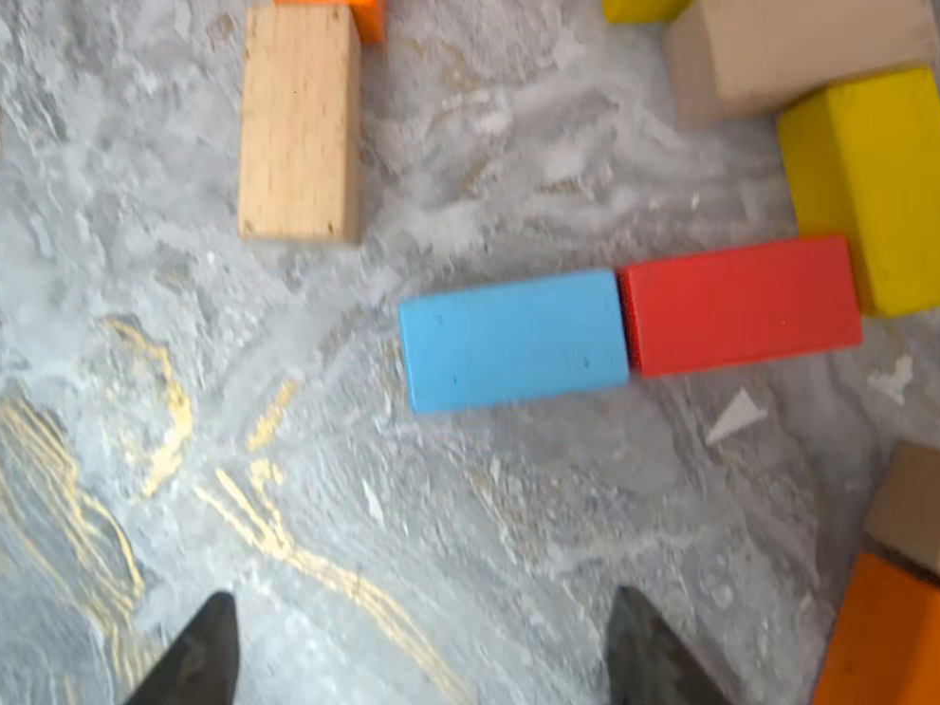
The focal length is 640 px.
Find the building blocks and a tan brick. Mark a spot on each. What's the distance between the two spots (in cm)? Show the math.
Building blocks: at (741, 305), depth ≈ 16.5 cm
Tan brick: at (297, 122), depth ≈ 17.0 cm
Gap in the image plane ≈ 12.5 cm
Depth gap = 17.0 - 16.5 = 0.5 cm
Distance = sqrt(gap in the image plane^2 + depth gap^2) = sqrt(12.5^2 + 0.5^2) = 12.5 cm
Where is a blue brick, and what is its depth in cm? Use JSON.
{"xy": [513, 341], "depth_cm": 16.5}
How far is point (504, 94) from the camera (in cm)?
19.8
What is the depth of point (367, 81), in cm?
19.9
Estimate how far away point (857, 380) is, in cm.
19.1
